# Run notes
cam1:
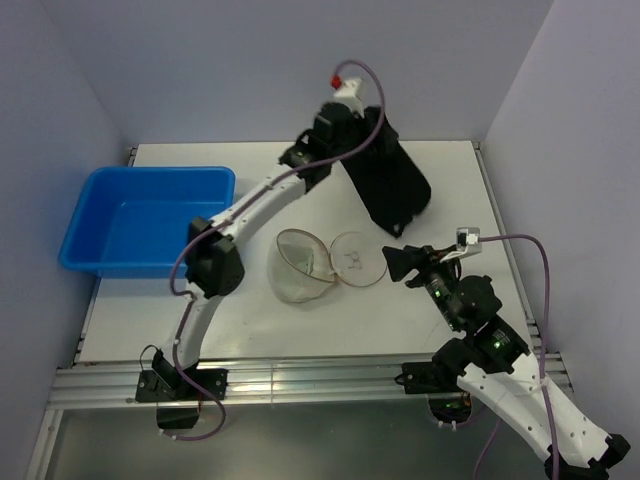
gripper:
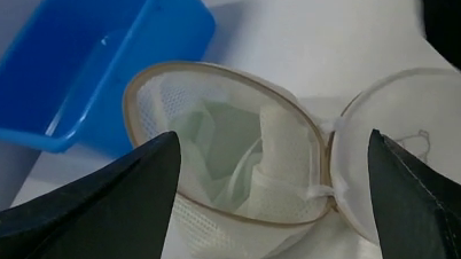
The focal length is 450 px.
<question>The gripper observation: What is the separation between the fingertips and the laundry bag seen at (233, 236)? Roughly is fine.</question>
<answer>Approx. 9 inches</answer>
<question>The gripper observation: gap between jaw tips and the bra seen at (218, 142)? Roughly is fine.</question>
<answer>Approx. 12 inches</answer>
